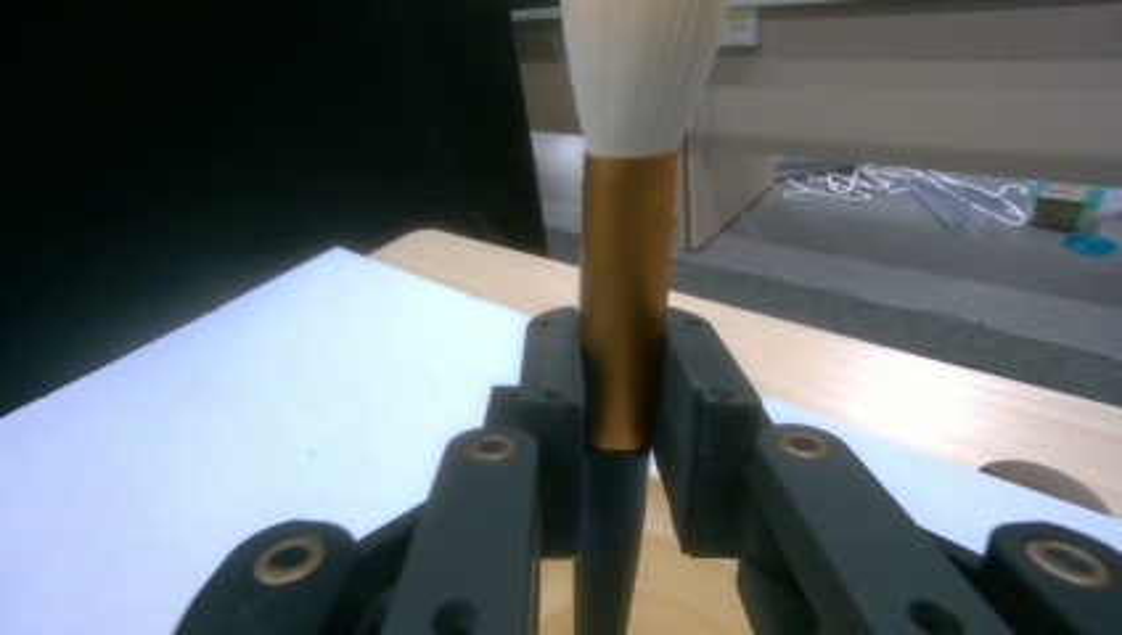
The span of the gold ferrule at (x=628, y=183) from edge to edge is 1.4 centimetres.
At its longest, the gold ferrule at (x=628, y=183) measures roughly 4.7 centimetres.
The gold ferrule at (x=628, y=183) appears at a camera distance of 8.5 centimetres.
